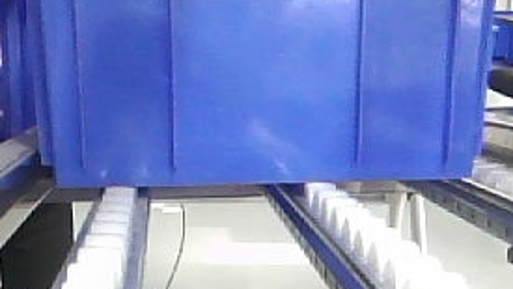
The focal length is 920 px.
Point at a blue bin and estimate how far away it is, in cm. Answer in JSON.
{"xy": [245, 58], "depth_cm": 67.0}
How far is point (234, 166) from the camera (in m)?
0.693
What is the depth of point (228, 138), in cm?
68.7
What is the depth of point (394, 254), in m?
0.457
